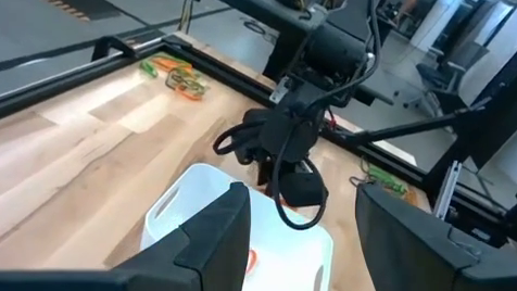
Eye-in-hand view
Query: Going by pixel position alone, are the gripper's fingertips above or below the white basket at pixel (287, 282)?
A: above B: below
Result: A
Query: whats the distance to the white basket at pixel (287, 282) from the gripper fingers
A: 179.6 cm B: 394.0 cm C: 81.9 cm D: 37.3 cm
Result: D
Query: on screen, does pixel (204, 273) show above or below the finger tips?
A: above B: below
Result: B
